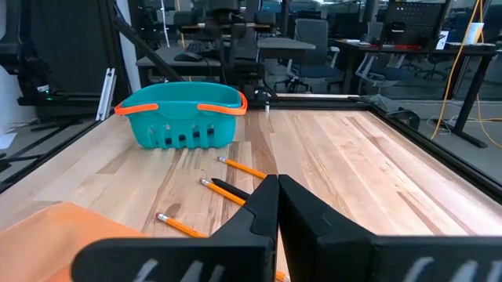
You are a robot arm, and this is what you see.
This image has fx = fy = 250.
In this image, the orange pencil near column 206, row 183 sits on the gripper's left.
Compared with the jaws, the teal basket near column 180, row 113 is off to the left.
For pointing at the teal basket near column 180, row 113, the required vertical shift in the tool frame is down.
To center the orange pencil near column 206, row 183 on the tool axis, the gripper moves 0.086m to the left and 0.146m down.
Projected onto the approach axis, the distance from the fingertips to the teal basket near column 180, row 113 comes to 0.339m.
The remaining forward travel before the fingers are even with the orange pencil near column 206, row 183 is 0.252m.
